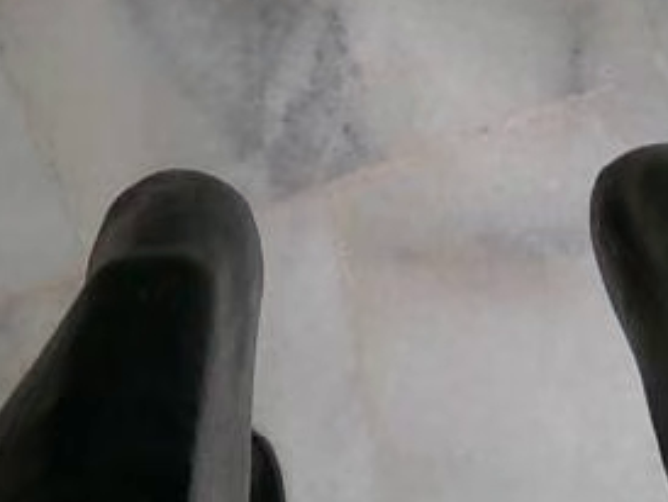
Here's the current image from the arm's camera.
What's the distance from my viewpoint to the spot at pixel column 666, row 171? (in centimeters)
The distance from the camera to the spot at pixel column 666, row 171 is 9.2 cm.
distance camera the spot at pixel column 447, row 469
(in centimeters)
From the lens, the spot at pixel column 447, row 469 is about 65.0 cm away.
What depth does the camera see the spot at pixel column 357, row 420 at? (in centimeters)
In this image, the depth of the spot at pixel column 357, row 420 is roughly 65.1 cm.
